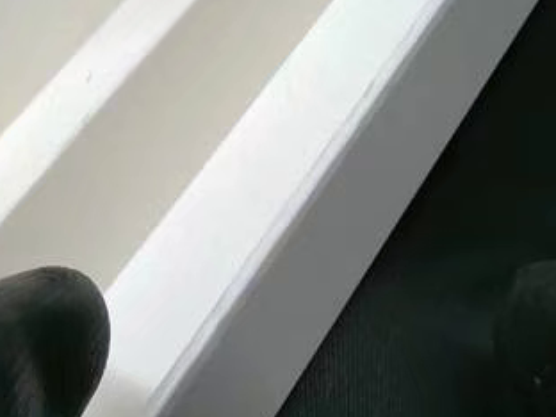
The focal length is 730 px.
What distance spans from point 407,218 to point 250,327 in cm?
4.6

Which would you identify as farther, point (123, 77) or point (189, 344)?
point (123, 77)

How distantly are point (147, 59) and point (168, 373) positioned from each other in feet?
0.26

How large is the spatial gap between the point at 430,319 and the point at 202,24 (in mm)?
82

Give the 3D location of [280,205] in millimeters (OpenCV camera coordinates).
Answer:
(0, 0, 127)

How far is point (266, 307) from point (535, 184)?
0.06 meters

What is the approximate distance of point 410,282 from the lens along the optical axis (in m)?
0.13

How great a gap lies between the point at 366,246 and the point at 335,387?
1.01 inches

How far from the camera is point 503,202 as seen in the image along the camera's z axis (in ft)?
0.45

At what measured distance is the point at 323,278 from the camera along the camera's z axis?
0.12 metres

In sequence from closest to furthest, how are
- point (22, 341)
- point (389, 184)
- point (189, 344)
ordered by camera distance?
1. point (22, 341)
2. point (189, 344)
3. point (389, 184)

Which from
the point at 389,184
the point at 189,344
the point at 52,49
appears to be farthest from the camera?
the point at 52,49

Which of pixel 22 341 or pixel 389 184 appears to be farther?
pixel 389 184

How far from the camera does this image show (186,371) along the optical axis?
0.10 metres

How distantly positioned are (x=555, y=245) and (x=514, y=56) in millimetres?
48

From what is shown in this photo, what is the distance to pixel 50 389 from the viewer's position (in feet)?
0.26

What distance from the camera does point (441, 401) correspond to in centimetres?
11.8

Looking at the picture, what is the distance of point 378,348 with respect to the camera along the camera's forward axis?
12.7 centimetres

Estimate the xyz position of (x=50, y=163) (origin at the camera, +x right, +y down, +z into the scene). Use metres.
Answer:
(-0.046, -0.009, 0.144)

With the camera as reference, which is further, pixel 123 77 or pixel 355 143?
pixel 123 77

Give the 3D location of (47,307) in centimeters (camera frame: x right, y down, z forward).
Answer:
(-2.7, 1.1, 8.2)

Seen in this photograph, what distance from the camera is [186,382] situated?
3.90 inches

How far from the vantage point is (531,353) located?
9.3 centimetres
